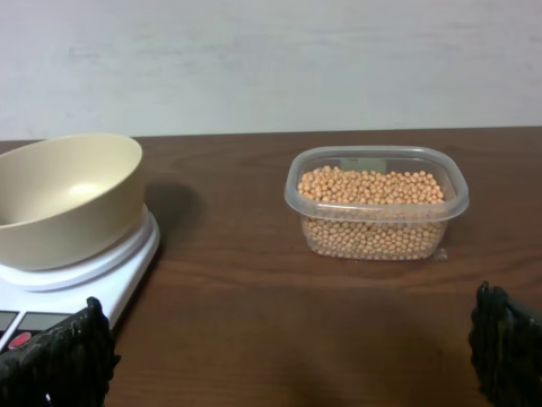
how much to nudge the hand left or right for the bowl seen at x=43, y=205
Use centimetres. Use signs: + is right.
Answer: -25.7
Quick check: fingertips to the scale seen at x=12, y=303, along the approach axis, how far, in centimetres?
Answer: 17.0
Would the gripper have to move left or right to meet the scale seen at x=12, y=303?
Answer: left
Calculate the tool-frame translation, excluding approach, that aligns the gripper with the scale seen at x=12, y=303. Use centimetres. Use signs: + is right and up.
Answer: -22.9, -13.5
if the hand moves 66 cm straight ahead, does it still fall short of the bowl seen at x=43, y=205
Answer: no
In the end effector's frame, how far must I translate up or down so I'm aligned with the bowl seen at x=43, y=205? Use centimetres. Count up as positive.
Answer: -9.4
